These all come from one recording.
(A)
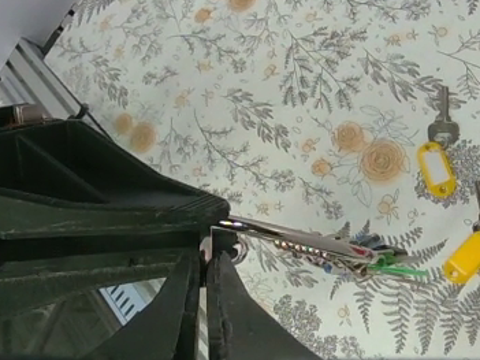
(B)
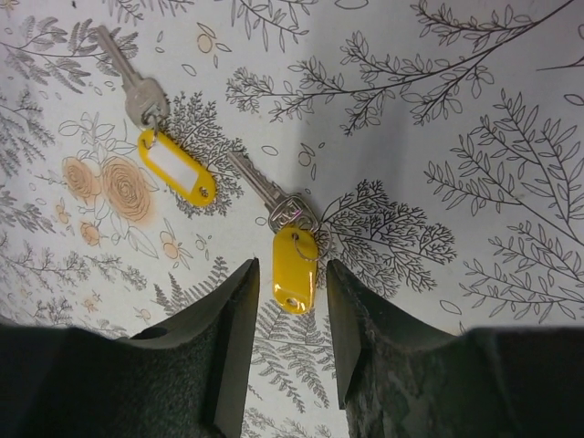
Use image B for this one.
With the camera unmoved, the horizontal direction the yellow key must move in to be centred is right.
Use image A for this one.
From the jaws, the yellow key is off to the right as seen in the photo.
